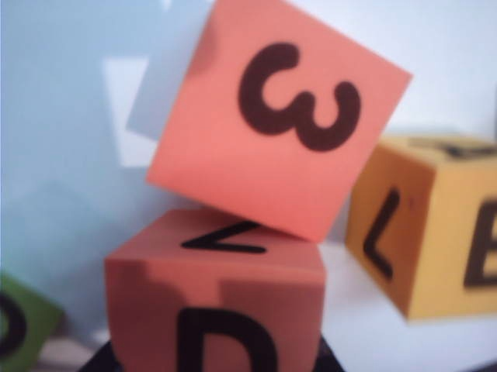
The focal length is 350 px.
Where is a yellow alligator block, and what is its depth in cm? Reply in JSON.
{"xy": [422, 230], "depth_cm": 10.5}
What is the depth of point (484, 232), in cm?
10.7
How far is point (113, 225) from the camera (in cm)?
14.1
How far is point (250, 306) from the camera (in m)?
0.080
